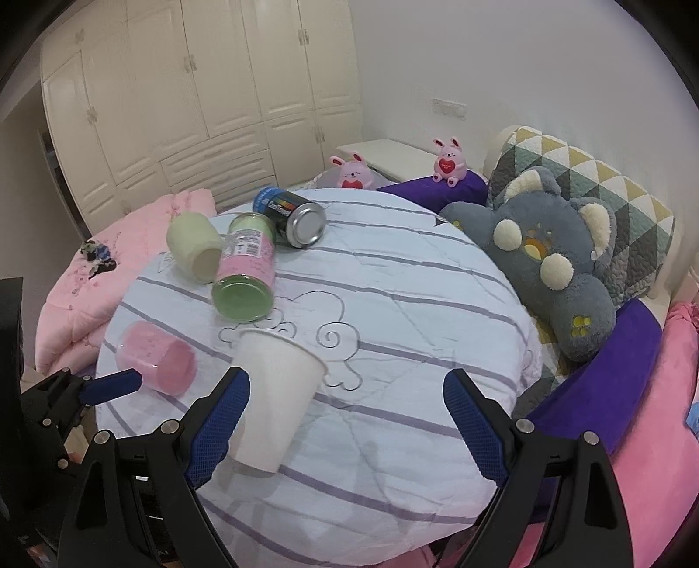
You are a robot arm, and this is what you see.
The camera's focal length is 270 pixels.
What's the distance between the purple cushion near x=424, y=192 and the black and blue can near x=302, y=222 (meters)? 0.574 meters
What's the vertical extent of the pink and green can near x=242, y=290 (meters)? 0.063 meters
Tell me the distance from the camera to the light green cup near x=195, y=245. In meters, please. 0.299 meters
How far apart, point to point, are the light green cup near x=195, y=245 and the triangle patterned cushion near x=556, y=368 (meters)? 0.770 meters
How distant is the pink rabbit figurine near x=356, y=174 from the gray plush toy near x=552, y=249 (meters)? 0.555 meters
